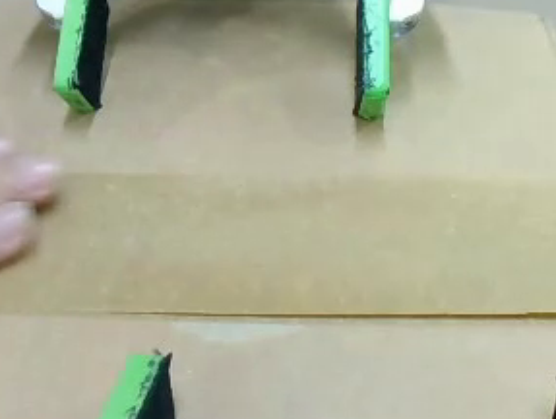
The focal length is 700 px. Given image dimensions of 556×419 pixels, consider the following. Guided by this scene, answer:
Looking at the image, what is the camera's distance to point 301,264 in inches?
7.28

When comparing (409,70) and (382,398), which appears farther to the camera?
(409,70)

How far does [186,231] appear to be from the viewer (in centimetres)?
19.2

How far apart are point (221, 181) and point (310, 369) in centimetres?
6.6

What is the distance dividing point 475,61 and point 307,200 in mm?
91

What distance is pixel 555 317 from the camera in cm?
17.3

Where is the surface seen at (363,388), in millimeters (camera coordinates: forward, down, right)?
(161, 42, 20)

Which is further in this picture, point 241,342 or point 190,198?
point 190,198

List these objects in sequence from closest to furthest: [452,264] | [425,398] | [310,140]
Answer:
[425,398], [452,264], [310,140]

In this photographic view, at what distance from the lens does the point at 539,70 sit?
0.24 meters

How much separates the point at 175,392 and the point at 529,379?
86 millimetres

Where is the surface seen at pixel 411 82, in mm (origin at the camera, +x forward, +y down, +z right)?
(234, -43, 45)

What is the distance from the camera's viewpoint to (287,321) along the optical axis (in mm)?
174

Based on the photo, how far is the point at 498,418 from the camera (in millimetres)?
155

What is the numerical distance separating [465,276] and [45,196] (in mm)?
121

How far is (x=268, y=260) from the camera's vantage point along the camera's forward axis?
18.6 cm

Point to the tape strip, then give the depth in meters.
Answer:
(332, 245), 0.189 meters

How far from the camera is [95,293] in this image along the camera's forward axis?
179 millimetres
